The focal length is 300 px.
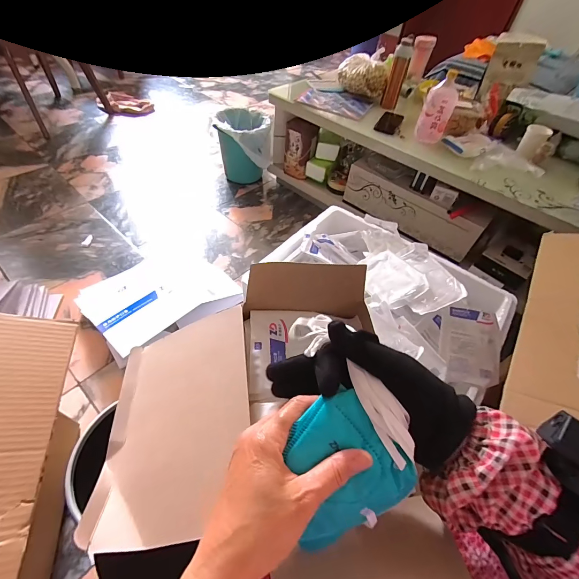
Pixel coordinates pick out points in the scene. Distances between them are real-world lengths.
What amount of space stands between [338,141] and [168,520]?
52.47 inches

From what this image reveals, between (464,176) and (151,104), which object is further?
(151,104)

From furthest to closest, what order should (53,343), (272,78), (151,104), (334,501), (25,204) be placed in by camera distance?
(272,78) > (151,104) > (25,204) > (53,343) > (334,501)

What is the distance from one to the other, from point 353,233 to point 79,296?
90.5 centimetres

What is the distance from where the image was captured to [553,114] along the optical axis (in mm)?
963

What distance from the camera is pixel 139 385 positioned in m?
0.443

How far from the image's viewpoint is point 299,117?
1211 mm

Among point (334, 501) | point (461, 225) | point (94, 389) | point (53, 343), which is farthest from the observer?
point (461, 225)

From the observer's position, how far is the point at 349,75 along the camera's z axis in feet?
3.927

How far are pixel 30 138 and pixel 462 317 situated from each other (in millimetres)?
2133

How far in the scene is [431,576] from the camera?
245 mm

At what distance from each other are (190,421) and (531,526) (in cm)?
35.6

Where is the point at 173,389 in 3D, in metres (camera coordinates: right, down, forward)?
(-0.163, 0.140, 0.427)

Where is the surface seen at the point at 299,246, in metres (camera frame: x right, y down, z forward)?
(0.026, -0.111, 0.795)

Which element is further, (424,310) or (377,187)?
(377,187)

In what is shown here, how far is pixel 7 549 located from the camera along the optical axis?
310 mm

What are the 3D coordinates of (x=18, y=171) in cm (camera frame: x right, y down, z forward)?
(-125.9, -54.9, 141.6)

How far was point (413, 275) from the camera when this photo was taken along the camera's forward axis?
0.713m

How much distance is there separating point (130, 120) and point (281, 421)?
220.4cm

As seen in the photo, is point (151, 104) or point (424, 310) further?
point (151, 104)

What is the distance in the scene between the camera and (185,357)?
448mm

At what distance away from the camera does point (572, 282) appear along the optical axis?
0.531m

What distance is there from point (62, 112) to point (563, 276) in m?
2.433
